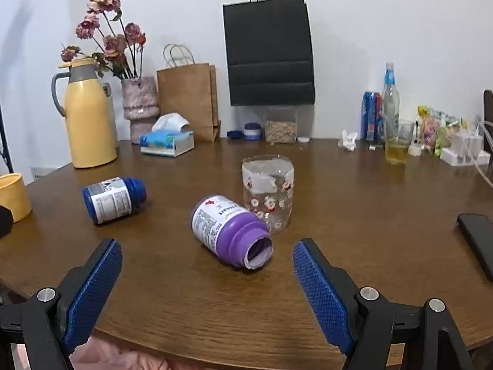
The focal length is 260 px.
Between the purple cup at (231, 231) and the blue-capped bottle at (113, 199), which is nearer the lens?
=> The purple cup.
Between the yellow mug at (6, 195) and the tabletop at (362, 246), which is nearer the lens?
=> The tabletop.
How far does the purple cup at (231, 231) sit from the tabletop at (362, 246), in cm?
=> Roughly 17.9 cm.
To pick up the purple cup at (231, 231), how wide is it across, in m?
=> Roughly 0.062 m.
